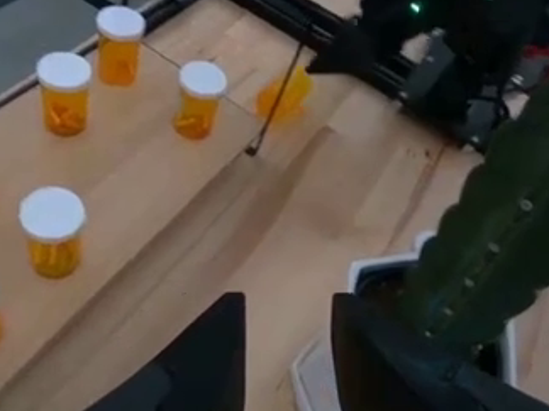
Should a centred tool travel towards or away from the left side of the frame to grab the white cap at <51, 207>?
Towards.
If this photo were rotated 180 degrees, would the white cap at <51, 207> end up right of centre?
Yes.
